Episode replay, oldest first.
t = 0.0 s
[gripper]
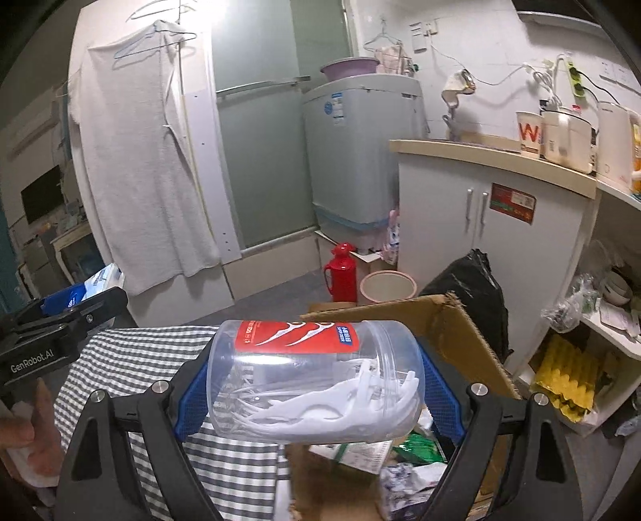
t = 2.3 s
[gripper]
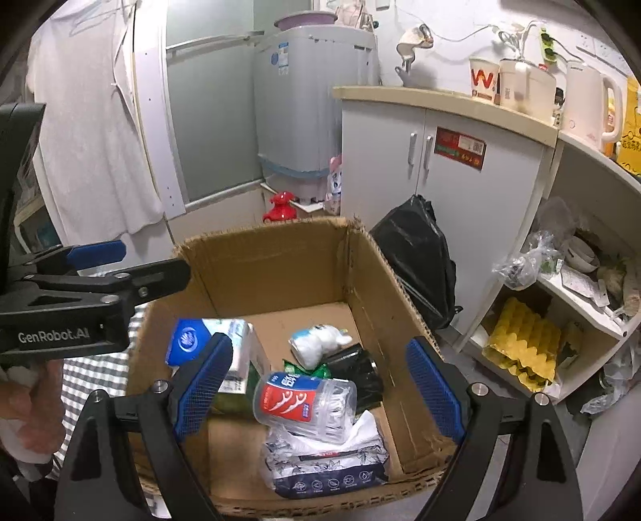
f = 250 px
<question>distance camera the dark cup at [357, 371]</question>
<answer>approximately 25.1 centimeters</answer>
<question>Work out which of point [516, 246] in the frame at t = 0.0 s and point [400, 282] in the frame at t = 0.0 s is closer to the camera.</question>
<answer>point [516, 246] in the frame at t = 0.0 s</answer>
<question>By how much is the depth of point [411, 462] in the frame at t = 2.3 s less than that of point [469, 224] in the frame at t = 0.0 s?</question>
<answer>50.3 centimeters</answer>
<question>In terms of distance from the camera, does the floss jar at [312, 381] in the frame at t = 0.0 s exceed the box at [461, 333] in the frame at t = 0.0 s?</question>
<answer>no</answer>
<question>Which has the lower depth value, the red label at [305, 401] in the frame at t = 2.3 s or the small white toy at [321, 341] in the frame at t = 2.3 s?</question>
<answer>the red label</answer>
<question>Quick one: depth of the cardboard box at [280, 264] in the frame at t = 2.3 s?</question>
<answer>approximately 31.7 centimeters</answer>
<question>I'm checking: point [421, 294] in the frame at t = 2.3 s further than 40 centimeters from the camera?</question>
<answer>yes</answer>
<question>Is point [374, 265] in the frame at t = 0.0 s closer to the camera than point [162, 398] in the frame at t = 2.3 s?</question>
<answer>no</answer>
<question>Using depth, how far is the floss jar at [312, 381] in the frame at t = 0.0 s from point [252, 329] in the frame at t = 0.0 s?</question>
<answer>approximately 3.2 centimeters</answer>
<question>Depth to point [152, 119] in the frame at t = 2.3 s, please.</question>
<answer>approximately 80.3 centimeters</answer>
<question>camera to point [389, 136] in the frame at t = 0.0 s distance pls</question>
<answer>approximately 88.6 centimeters</answer>
